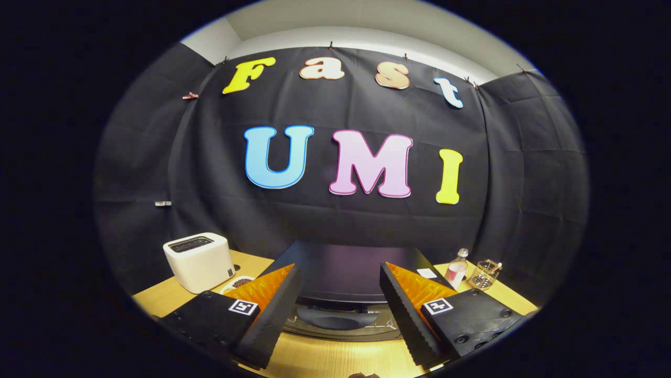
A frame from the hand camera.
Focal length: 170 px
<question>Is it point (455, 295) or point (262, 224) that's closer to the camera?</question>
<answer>Point (455, 295)</answer>
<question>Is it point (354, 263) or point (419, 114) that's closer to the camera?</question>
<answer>Point (354, 263)</answer>
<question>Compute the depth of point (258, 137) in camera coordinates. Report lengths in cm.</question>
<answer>68.6 cm</answer>
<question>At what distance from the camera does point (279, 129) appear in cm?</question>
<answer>69.4 cm</answer>
